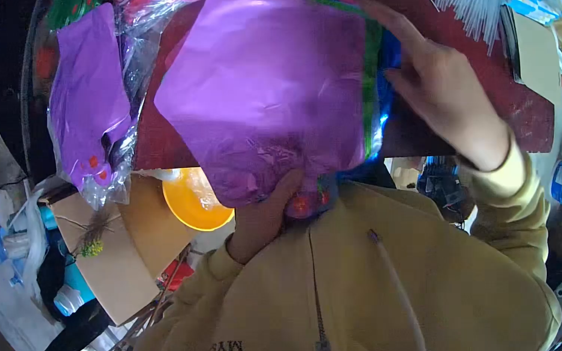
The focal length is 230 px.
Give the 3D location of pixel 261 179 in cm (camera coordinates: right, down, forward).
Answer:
(-2.0, 0.4, 23.5)

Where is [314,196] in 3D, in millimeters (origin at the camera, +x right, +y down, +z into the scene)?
(35, 22, 237)

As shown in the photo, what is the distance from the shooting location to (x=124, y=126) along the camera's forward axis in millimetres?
232

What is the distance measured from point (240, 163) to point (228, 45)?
0.406ft

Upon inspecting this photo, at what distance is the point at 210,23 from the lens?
0.632 ft

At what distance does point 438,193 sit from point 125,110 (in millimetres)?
759

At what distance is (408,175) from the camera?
563mm

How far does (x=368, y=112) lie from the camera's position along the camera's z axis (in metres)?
0.21

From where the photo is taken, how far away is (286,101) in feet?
0.72

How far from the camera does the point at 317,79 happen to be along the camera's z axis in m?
0.21

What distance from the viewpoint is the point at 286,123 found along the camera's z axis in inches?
8.85

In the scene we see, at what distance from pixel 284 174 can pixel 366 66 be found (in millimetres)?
139

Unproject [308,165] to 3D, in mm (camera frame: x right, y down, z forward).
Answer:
(28, -10, 232)

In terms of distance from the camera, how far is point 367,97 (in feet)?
0.67

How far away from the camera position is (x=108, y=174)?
0.775 feet

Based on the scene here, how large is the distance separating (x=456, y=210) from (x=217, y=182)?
0.65 metres
